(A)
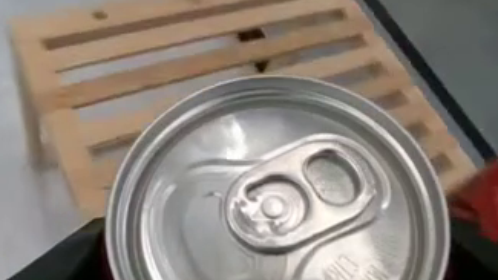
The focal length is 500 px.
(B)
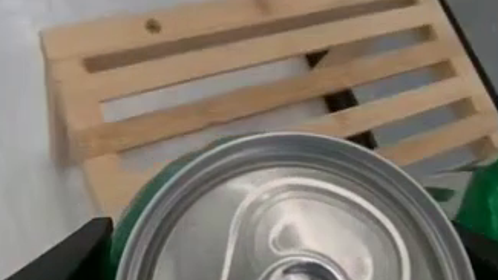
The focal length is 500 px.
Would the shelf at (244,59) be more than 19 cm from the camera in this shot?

Yes

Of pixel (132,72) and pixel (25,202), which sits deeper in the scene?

Pixel (25,202)

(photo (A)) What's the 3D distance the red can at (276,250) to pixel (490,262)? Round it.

Approx. 4 cm

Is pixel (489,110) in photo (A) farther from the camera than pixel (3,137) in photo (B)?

Yes

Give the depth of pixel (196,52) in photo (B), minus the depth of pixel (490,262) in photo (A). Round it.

18 cm

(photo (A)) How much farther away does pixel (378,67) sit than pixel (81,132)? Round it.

Approx. 10 cm

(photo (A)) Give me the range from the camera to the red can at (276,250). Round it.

Approx. 8 cm

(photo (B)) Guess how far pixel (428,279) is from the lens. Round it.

Approx. 8 cm

